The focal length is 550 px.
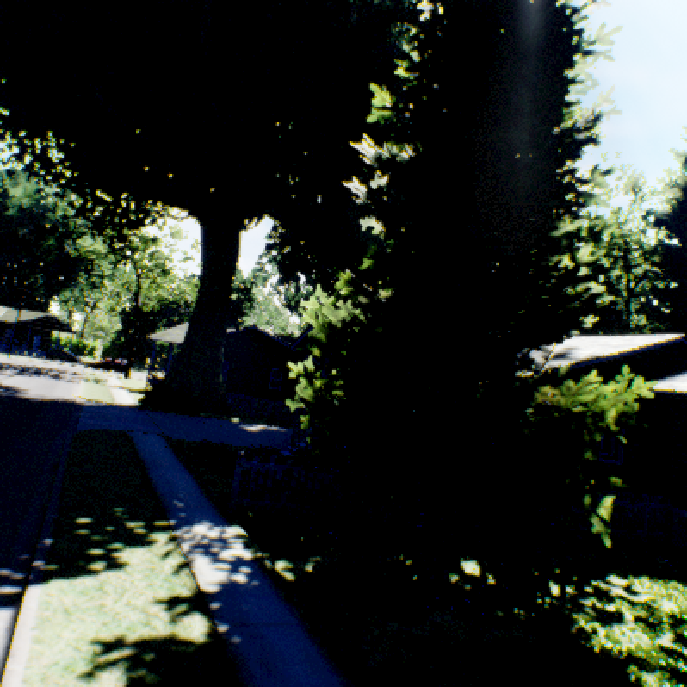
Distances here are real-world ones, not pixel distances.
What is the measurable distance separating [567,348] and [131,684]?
19.5m

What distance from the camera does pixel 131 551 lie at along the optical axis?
859cm

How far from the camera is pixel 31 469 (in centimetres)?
1299

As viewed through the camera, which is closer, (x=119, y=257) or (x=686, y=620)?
(x=686, y=620)

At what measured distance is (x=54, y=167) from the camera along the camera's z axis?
30.7m

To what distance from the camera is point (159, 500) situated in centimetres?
1188

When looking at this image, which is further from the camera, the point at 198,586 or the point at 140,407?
the point at 140,407

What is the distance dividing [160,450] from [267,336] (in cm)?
2720

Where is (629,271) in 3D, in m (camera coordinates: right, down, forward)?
(23.17, -6.22, 46.04)

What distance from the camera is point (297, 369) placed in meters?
10.4

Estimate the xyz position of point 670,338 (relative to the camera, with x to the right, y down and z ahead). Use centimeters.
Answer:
(1144, -34, 2022)

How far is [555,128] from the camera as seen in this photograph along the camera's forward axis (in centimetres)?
1013

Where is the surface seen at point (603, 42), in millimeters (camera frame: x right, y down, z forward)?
(4557, -5340, 9418)

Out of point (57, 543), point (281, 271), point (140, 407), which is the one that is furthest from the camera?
point (281, 271)

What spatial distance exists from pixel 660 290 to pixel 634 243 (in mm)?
5189

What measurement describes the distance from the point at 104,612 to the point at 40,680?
1478 millimetres

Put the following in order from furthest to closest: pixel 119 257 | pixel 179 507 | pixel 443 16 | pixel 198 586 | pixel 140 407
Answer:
pixel 119 257
pixel 140 407
pixel 179 507
pixel 443 16
pixel 198 586

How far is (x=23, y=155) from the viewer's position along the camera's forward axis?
1346 inches

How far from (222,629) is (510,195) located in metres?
7.17

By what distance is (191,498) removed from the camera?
12.5 m

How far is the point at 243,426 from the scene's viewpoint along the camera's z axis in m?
31.2

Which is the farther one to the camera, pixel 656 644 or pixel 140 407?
pixel 140 407

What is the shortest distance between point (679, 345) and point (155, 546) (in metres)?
19.8
